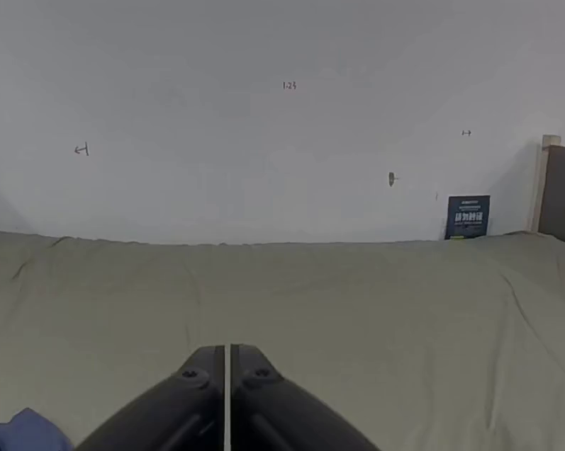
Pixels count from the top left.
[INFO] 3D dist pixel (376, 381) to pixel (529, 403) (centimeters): 24.6
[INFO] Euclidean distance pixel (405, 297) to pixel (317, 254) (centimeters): 29.8
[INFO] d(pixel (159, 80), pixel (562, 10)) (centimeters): 150.8
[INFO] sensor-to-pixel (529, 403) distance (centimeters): 51.3
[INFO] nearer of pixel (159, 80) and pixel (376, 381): pixel (376, 381)
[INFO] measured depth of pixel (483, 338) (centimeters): 69.2
